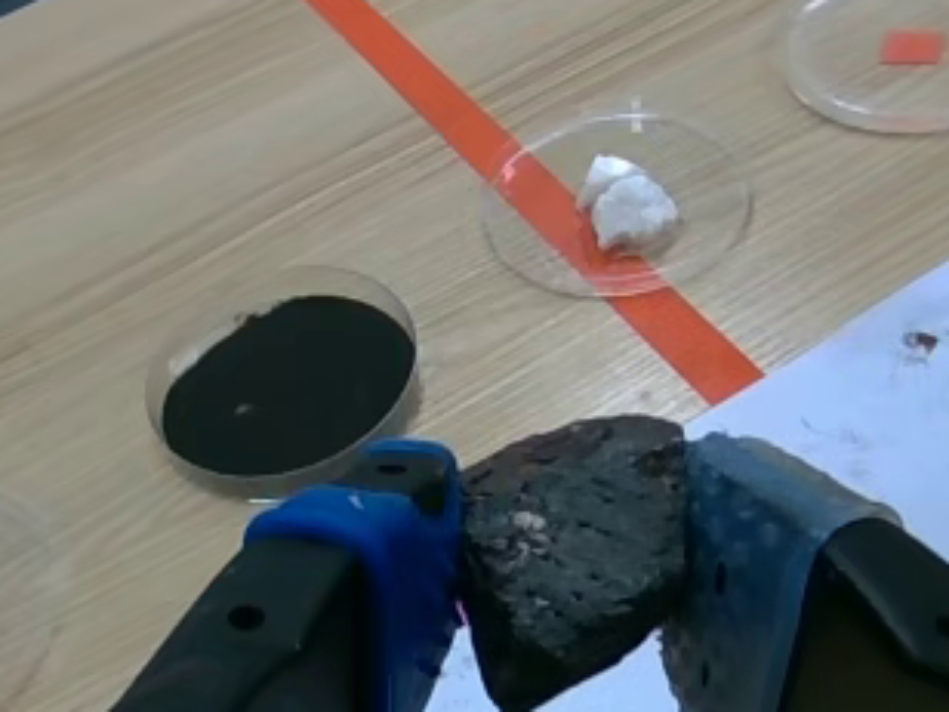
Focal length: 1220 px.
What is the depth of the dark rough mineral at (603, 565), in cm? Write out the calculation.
True span ≈ 2.6 cm
Edges: (463, 565), (685, 565)
Span in pixels = 685 - 463 = 222 px
Depth = focal length · true span / span in pixels = 1220 · 2.6 / 222 = 14.3 cm
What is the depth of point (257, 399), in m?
0.384
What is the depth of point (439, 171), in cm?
43.8
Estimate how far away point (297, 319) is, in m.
0.403
